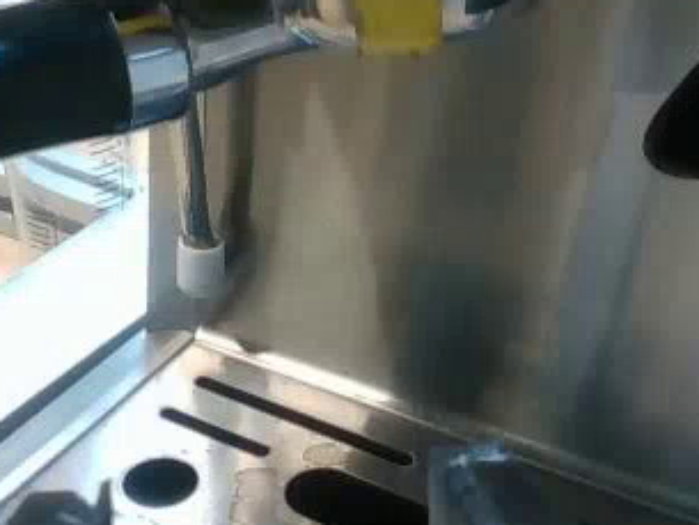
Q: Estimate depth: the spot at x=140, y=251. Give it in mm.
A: 454
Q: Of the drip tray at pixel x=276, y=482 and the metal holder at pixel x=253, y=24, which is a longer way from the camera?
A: drip tray
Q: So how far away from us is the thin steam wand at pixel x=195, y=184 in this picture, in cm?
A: 36.7
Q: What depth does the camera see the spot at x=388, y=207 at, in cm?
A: 34.8
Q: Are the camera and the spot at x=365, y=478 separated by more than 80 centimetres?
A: Nope
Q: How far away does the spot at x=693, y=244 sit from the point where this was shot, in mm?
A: 312
